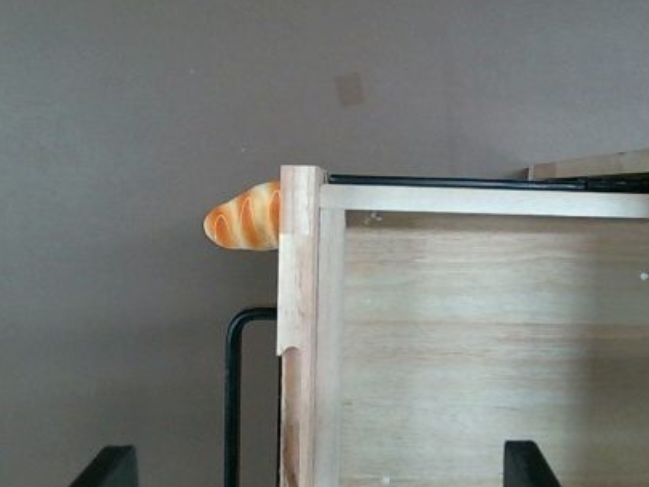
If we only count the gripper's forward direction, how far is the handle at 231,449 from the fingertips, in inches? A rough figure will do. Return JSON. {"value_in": 7}
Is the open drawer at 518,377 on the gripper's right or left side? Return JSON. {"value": "right"}
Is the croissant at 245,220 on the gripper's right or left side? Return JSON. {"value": "left"}
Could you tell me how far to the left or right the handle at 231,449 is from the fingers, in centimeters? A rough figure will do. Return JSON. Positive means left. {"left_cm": 6}
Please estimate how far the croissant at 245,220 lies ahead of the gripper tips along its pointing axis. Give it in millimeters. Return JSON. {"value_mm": 407}
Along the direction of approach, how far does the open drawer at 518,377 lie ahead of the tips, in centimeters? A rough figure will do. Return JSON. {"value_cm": 23}
